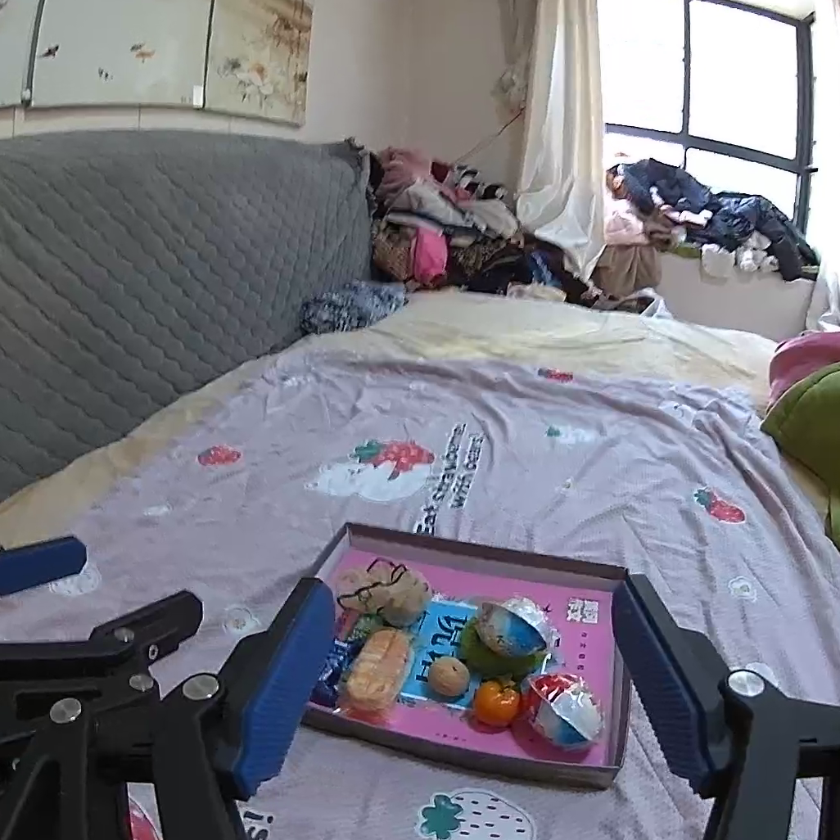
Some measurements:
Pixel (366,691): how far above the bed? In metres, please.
approximately 0.018 m
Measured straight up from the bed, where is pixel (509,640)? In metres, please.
approximately 0.043 m
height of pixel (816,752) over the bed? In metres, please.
approximately 0.277 m
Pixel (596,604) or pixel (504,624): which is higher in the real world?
pixel (504,624)
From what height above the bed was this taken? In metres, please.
approximately 0.349 m
